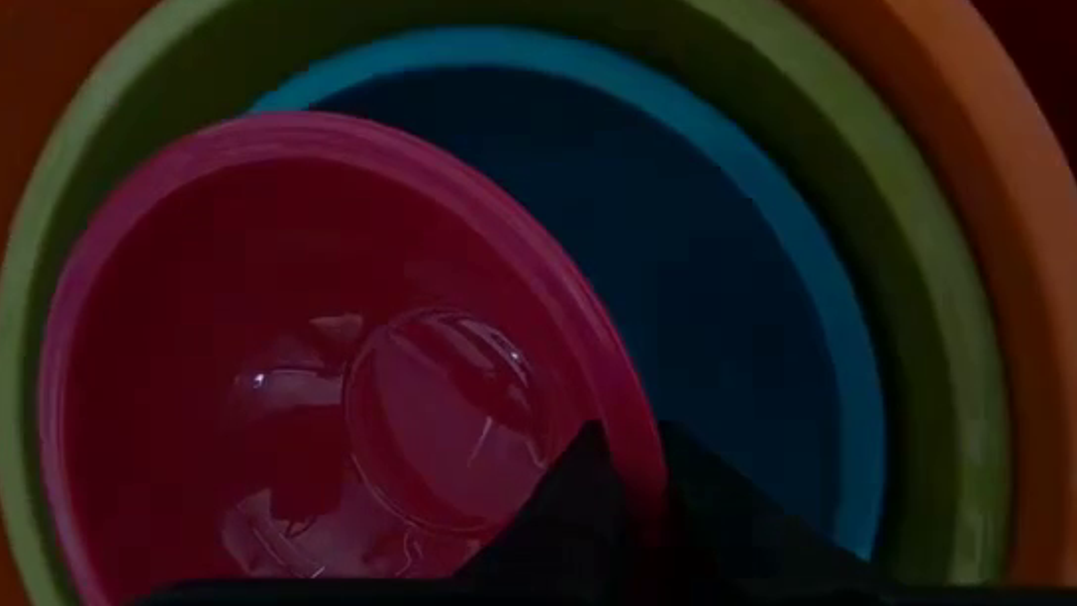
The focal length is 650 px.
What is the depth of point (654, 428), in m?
0.087
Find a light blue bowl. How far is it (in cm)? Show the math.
Position in the image: (674, 212)
Edges: (390, 38), (881, 409)
Apparent size = sqrt((881 - 390)^2 + (409 - 38)^2) = 615 px
Physical size ≈ 11.2 cm
Depth = focal length * physical size / apparent size = 650 * 11.2 / 615 = 11.8 cm
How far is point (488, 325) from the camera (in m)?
0.125
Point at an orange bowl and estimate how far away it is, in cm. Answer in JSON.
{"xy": [903, 24], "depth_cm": 9.0}
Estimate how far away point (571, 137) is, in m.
0.125
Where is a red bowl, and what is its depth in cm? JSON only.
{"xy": [335, 359], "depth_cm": 13.5}
